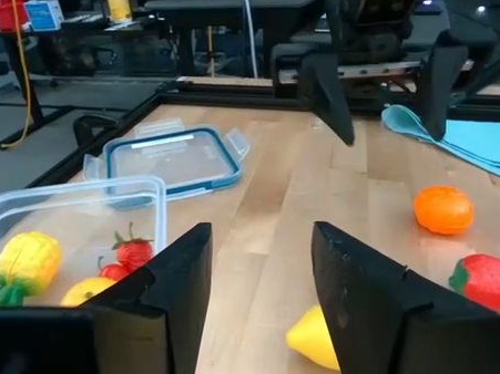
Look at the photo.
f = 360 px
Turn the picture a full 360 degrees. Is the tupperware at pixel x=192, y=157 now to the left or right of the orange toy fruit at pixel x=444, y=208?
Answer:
Left.
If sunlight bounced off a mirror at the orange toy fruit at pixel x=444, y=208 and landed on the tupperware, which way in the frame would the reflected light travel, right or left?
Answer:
Left.
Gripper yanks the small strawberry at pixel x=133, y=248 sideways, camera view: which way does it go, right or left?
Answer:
Right.
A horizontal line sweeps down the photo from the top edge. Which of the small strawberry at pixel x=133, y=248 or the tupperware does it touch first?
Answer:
The tupperware.
